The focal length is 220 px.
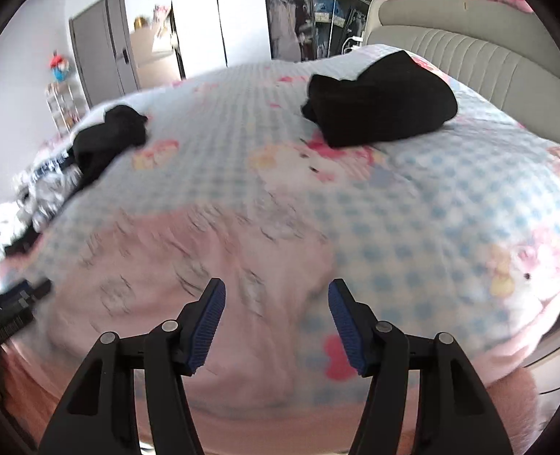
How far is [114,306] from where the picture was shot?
16.1 centimetres

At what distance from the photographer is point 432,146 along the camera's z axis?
0.280m

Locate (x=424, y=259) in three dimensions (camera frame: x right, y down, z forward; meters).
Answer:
(0.131, 0.029, 0.172)

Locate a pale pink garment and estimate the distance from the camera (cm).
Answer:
[188, 264], 19.4 cm

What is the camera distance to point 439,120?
0.983 ft

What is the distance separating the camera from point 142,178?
33.3cm

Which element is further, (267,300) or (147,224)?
(147,224)

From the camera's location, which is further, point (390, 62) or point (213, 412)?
point (390, 62)

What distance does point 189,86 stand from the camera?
877 millimetres

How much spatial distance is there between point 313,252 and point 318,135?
10.68 inches

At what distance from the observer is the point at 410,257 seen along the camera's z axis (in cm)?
17.5

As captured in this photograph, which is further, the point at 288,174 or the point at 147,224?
the point at 288,174

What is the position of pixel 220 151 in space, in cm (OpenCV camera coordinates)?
(-10.2, -13.3, 36.4)

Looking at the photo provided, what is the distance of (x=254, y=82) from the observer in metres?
0.743

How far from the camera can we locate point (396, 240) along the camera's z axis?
189 millimetres

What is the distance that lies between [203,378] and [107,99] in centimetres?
306.2

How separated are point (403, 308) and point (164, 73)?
7.754 ft

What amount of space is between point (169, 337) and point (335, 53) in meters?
2.245

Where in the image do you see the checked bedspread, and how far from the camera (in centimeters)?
(403, 192), 24.4 centimeters

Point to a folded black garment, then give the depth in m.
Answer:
[381, 100], 0.313 m

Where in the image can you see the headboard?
(495, 54)
